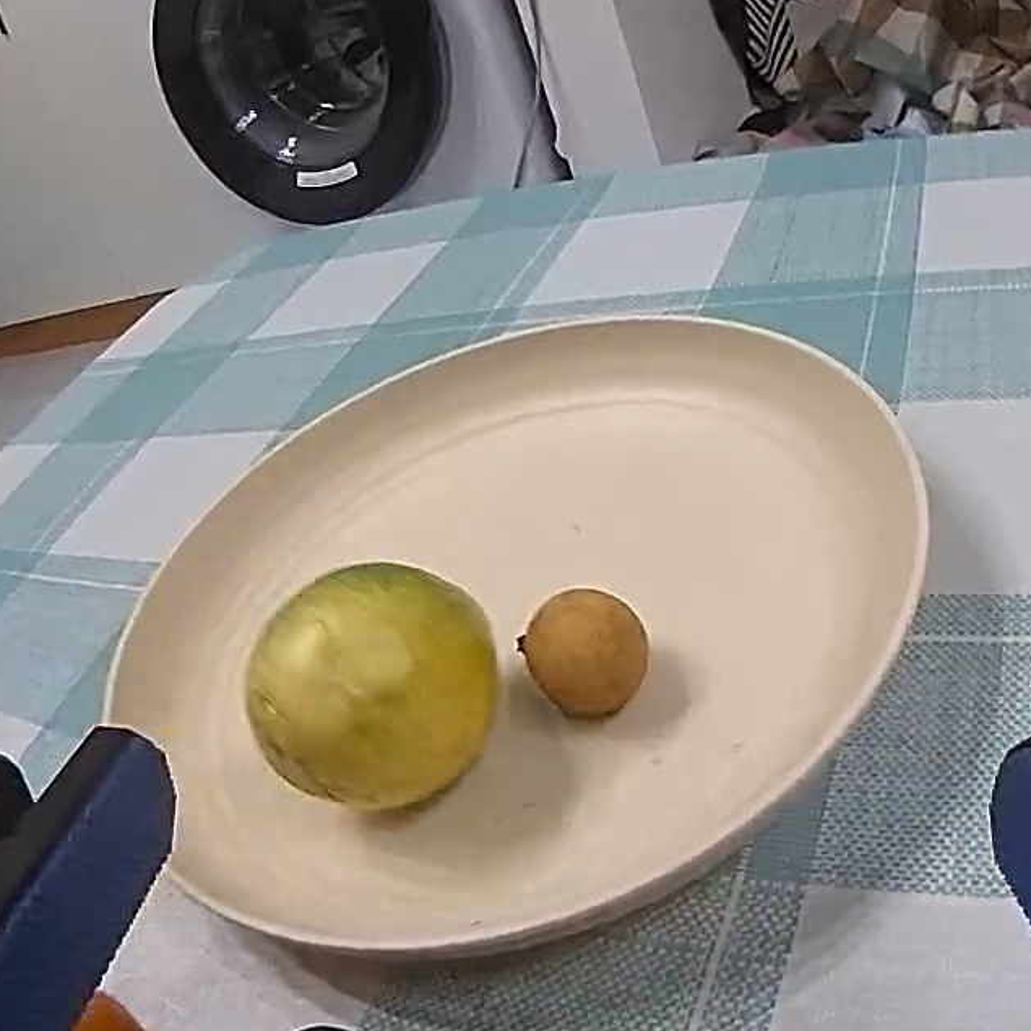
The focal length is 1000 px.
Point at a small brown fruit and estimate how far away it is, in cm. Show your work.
Pixel: (585, 648)
Opposite edges: (541, 606), (632, 696)
Size in the image = √((632 − 541)² + (696 − 606)²) = 128 px
True size ≈ 2.6 cm
Depth = focal length × true size / size in the image = 1000 × 2.6 / 128 = 20.3 cm
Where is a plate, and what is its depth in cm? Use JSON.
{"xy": [729, 479], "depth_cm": 24.8}
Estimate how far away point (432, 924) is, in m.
0.167
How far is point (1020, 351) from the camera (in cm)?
26.4
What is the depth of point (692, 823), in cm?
17.2
